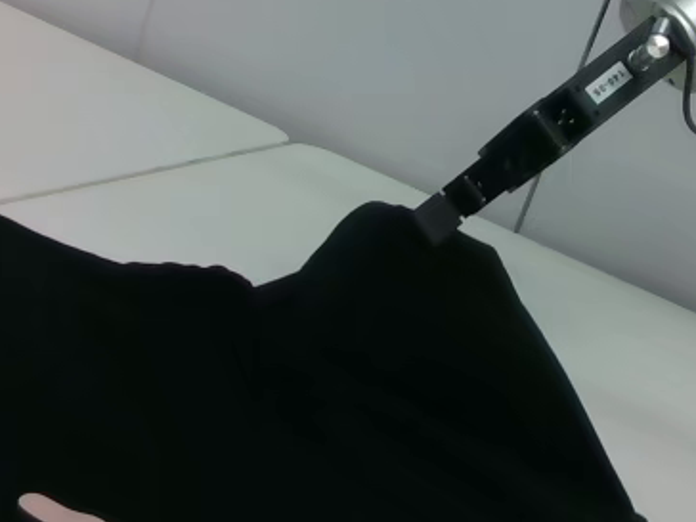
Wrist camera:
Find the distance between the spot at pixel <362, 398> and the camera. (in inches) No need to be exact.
20 inches.
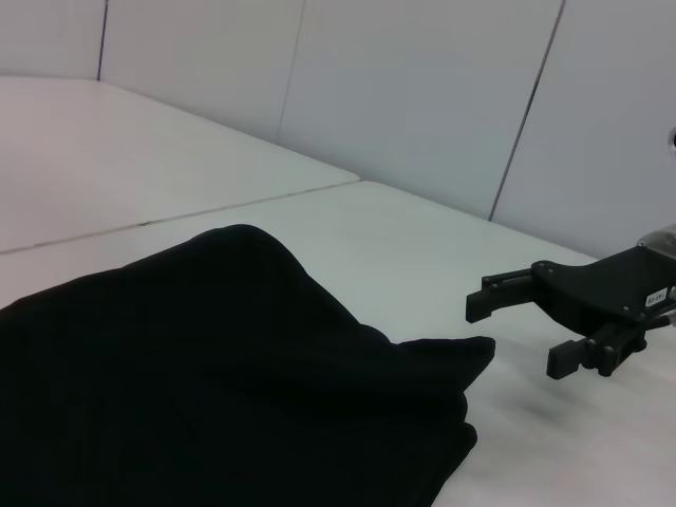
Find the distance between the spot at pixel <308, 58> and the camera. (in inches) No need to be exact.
37 inches.
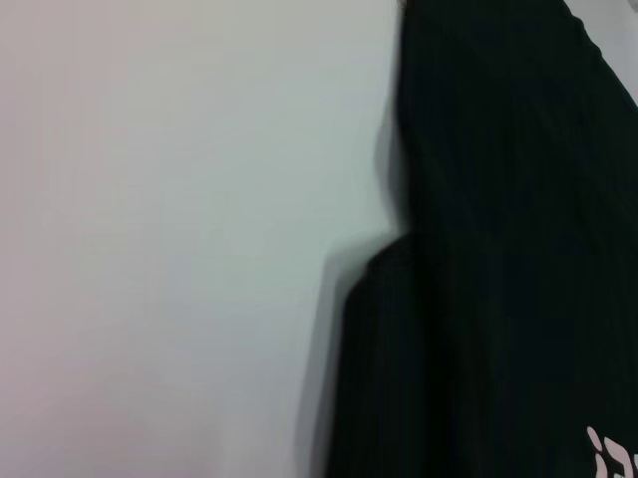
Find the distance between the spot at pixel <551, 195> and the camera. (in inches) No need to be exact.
16 inches.
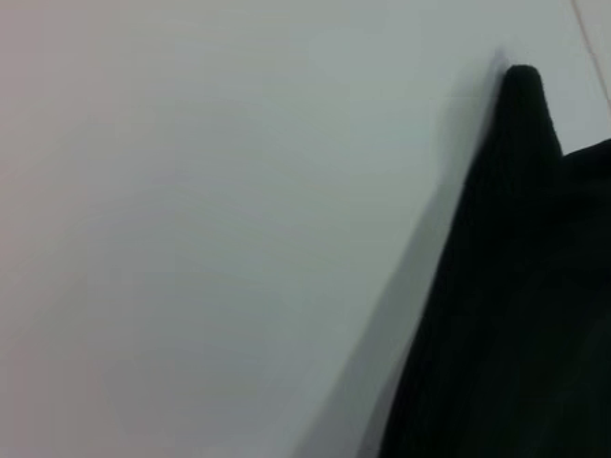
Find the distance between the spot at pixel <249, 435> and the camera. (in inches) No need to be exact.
7 inches.
